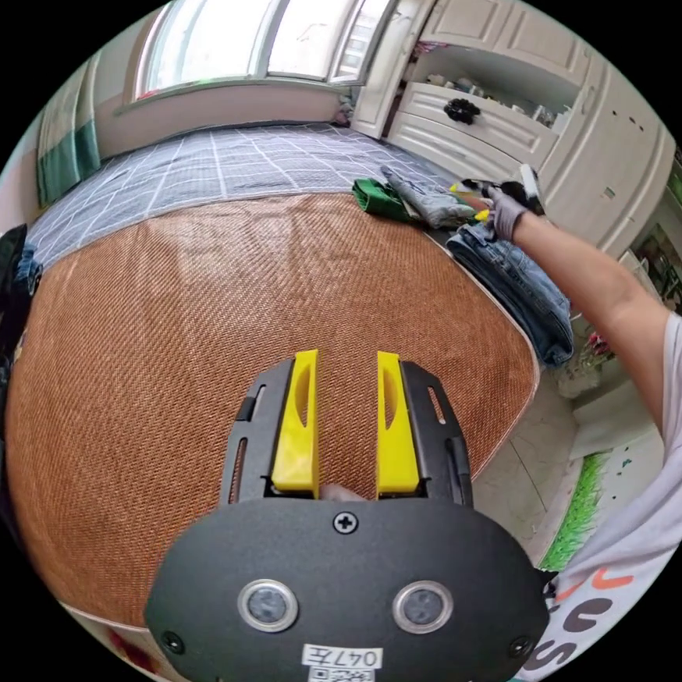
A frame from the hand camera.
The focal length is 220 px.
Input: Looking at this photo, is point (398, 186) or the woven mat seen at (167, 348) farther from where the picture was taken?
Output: point (398, 186)
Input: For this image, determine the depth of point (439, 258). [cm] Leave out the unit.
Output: 75.6
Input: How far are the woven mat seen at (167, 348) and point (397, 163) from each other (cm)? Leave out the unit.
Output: 229.5
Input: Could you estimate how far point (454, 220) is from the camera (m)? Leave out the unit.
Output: 0.887
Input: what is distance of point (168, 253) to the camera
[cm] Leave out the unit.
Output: 49.0
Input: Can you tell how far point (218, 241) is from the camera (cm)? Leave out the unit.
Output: 55.5
